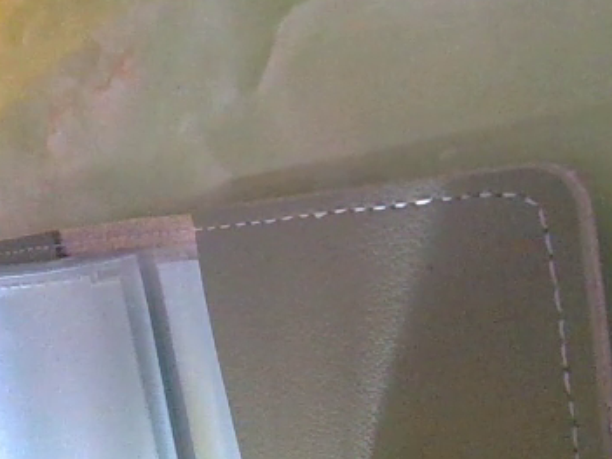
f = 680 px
Query: Distance of the spot at pixel column 103, row 320 from the lens, in centimetres? Roughly is fine. Return JSON.
Result: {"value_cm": 12}
Query: At what distance from the camera does the spot at pixel column 574, row 454 appear, in centimetres? Roughly is fine. Return JSON.
Result: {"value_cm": 7}
Query: Which one is less deep in the scene, the spot at pixel column 84, row 355 or the spot at pixel column 386, row 327? Return JSON.
Result: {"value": "spot at pixel column 386, row 327"}
Query: How far does the camera sit from the spot at pixel column 279, row 150, in centimetres? Roughly is fine. Return JSON.
Result: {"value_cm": 10}
Query: Give the depth of the spot at pixel column 550, row 445 relative to the camera. Give it in centimetres. Roughly is fine. Return JSON.
Result: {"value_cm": 7}
Query: What's the distance to the spot at pixel column 422, row 81 from the camera position, in centimetres? Roughly is fine. Return JSON.
Result: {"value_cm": 8}
Query: How long would a straight line from the spot at pixel column 279, row 150 to the spot at pixel column 84, row 355 be, in centimetres? Roughly is fine. Return JSON.
Result: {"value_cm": 6}
